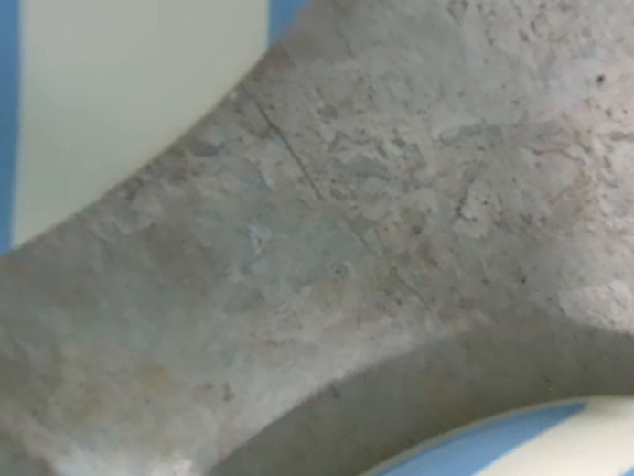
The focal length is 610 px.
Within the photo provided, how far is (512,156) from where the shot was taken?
0.335 feet

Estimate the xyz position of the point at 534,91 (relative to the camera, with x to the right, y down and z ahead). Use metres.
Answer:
(0.037, -0.023, 0.100)

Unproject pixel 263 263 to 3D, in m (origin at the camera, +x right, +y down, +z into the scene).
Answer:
(-0.007, 0.003, 0.097)

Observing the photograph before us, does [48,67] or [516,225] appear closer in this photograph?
[48,67]

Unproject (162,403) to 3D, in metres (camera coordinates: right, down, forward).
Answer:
(-0.022, 0.023, 0.099)

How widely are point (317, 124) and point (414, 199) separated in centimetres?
2.0

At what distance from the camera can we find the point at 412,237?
10.2cm

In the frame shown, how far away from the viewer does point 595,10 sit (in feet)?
0.322

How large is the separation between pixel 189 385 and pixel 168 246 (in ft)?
0.069

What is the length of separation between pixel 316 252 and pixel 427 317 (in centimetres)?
2.4

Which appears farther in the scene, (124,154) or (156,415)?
(156,415)

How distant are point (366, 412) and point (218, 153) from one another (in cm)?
4.9

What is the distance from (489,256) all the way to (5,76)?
7.6cm

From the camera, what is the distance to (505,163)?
0.335 ft

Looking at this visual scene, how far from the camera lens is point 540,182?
0.105 metres

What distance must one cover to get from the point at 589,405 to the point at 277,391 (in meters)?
0.061

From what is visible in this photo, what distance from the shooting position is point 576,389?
0.119m

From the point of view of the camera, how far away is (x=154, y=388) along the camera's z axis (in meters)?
0.098

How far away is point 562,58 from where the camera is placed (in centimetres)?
9.9

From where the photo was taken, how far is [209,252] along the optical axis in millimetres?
95
